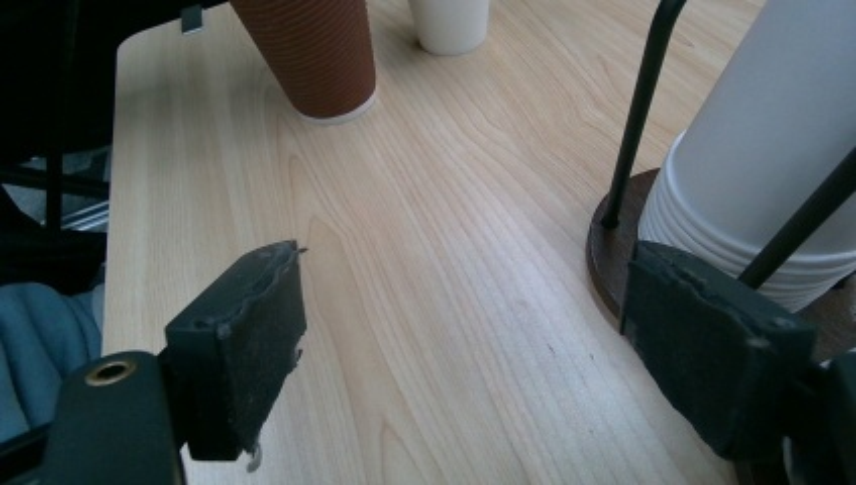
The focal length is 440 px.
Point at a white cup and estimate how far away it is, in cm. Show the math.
Position in the image: (451, 21)
Edges: (416, 27), (487, 27)
Size in the image = 487 - 416 = 71 px
Physical size ≈ 5.3 cm
Depth = focal length · physical size / size in the image = 440 · 5.3 / 71 = 32.8 cm
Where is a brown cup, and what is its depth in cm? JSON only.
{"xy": [309, 35], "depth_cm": 25.1}
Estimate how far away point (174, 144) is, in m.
0.318
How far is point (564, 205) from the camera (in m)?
0.240
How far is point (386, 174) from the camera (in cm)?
27.1
